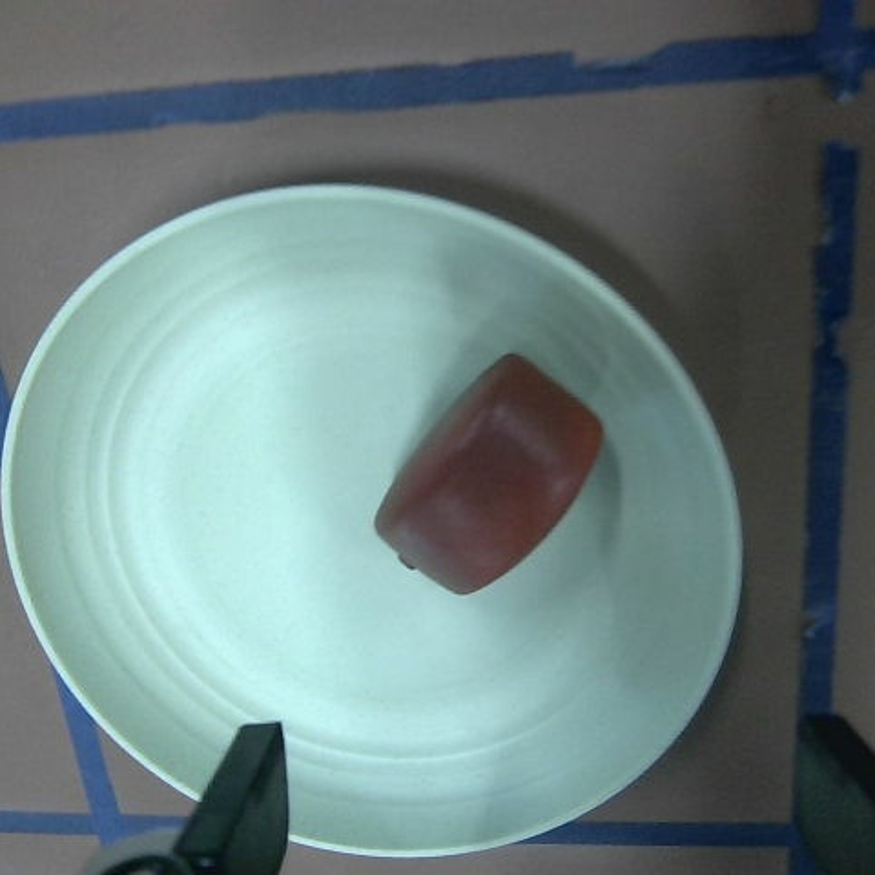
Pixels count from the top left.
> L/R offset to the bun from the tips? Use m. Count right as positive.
-0.008
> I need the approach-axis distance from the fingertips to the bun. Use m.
0.031
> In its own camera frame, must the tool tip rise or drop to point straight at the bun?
up
